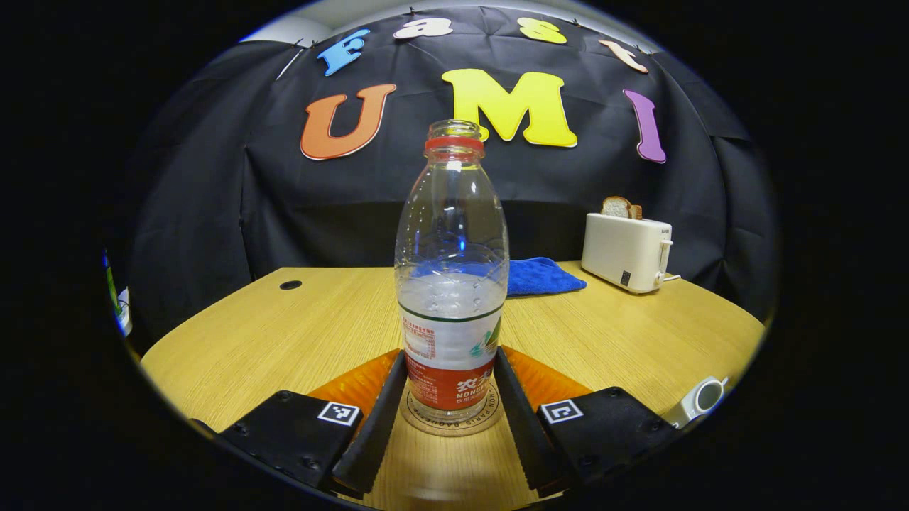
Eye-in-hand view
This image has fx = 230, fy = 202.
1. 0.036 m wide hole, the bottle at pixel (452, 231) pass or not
no
